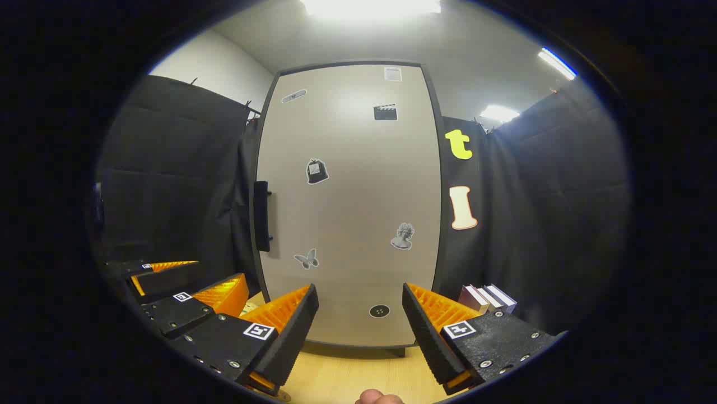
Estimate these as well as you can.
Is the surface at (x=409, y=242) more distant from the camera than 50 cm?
no
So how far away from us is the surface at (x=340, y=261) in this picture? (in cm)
32.0 cm, roughly.
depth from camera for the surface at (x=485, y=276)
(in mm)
Around 716 mm.
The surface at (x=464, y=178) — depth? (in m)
I'd estimate 1.021 m.
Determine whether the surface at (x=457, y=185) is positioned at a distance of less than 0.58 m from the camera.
no
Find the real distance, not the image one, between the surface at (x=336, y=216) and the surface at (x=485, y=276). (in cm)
It's about 92.1 cm.
